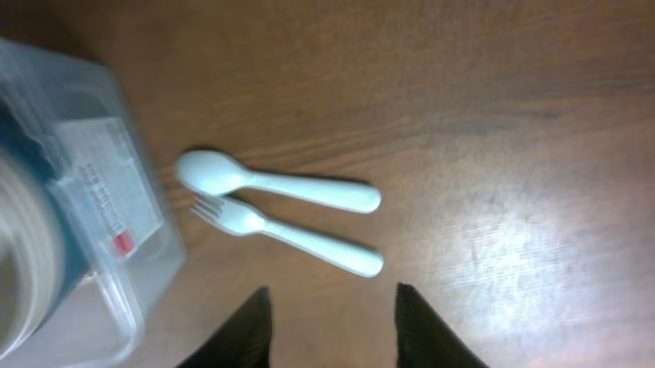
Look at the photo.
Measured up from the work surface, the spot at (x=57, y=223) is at 0.067 metres.
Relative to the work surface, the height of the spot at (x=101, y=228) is 0.091 metres.
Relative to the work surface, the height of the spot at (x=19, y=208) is 0.083 metres.
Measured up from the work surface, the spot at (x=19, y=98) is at 0.096 metres.
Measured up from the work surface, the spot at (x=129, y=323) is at 0.098 metres.
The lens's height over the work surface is 0.252 metres.
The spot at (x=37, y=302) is 0.088 metres above the work surface.
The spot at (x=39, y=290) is 0.087 metres above the work surface.
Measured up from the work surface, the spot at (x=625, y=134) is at 0.000 metres.
